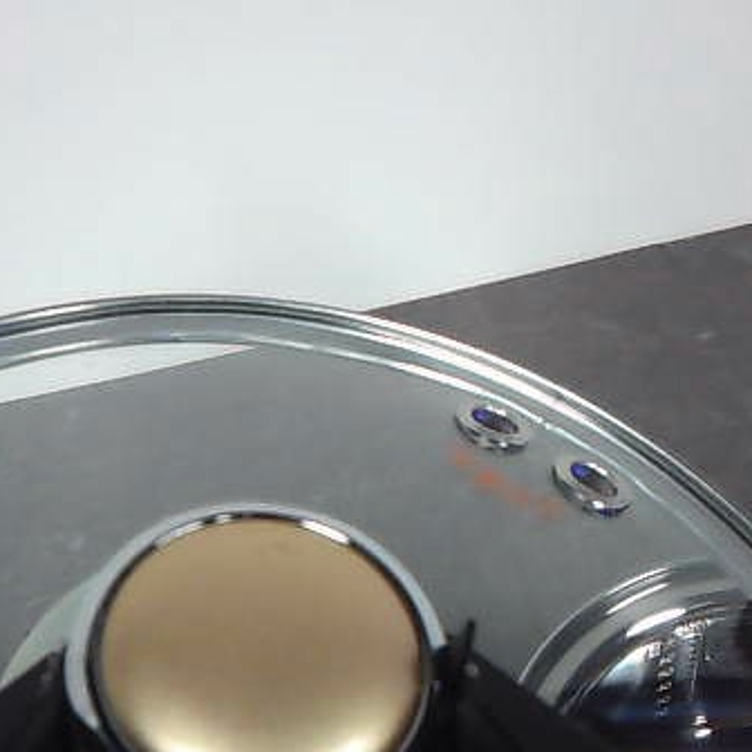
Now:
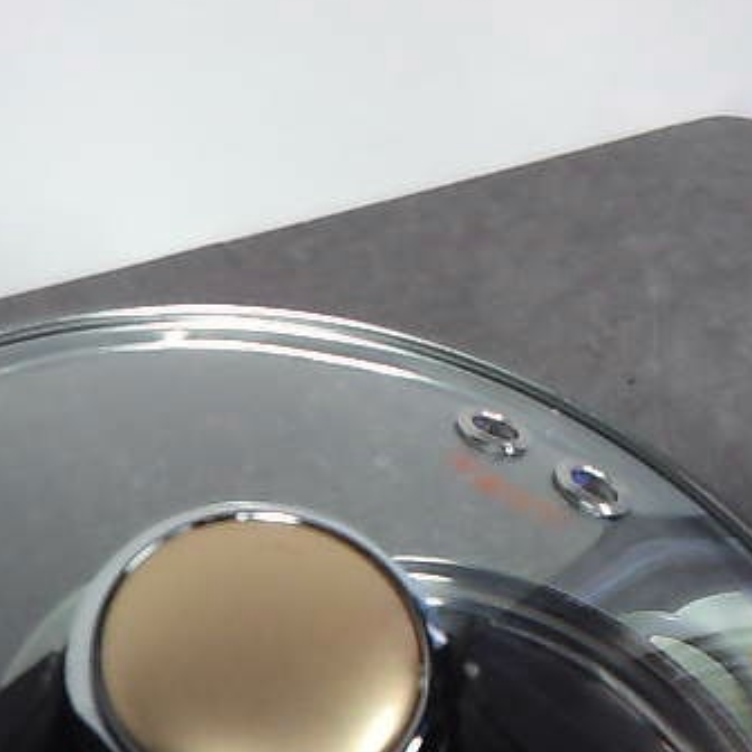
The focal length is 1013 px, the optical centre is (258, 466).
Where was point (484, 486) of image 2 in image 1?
moved
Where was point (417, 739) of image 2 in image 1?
moved
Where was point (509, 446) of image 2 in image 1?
moved
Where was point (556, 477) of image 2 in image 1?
moved
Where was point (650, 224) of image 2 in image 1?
out of view
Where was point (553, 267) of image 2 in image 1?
out of view
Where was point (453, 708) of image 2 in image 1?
on the gripper
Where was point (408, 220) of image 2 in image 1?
out of view
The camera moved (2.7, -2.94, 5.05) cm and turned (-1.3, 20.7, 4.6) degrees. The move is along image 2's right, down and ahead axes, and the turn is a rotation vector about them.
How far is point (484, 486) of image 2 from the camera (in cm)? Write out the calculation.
Match in image 1: it moved, so can't triangulate
Depth by eye ≈ 18.9 cm
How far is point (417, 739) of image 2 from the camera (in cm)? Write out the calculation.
Match in image 1: it moved, so can't triangulate
Depth by eye ≈ 10.5 cm
